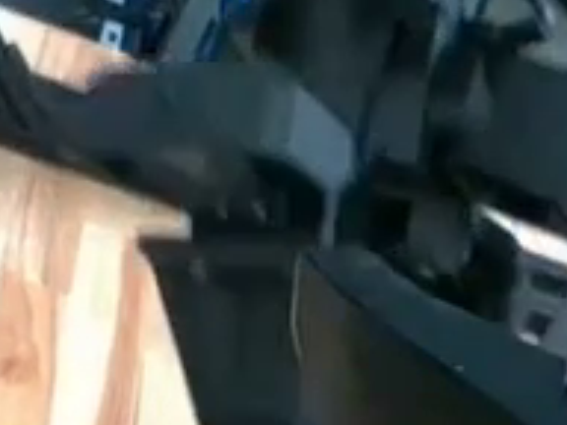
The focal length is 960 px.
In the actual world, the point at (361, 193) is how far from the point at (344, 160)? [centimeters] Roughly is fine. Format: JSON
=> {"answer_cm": 3}
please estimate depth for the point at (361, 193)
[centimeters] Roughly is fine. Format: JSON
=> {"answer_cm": 24}
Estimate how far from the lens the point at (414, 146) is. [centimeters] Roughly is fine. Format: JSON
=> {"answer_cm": 24}
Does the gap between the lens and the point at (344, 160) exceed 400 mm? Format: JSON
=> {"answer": false}
